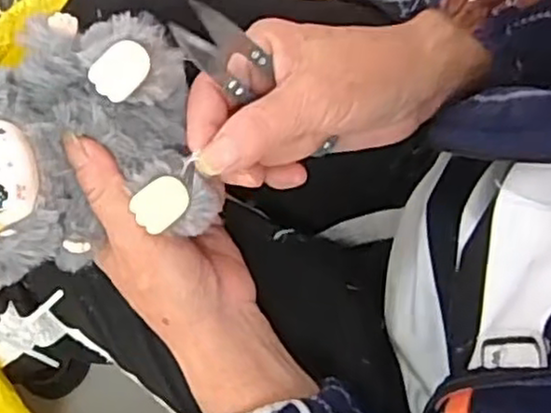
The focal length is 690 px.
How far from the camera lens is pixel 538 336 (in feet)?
0.78

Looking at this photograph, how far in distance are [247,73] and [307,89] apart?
0.093 ft

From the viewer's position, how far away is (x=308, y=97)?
294mm

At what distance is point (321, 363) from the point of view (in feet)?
1.22

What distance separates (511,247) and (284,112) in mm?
104

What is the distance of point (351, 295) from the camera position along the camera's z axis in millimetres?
389

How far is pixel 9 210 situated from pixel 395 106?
0.18 m

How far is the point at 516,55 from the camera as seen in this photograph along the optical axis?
31.8cm

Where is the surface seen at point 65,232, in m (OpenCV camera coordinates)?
(-0.097, 0.012, 0.306)

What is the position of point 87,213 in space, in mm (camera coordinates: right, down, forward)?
(-88, 3, 311)

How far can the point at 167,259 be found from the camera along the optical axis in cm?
30.4

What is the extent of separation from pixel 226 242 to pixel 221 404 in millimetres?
82

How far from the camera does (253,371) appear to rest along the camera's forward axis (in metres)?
0.32

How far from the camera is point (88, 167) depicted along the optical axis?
1.001 feet

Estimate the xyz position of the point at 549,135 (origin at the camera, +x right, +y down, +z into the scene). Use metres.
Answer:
(0.095, -0.024, 0.259)

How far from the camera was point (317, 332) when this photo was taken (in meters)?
0.38

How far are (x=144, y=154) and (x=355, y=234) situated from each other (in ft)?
0.57

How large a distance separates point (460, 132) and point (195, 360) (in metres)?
0.15
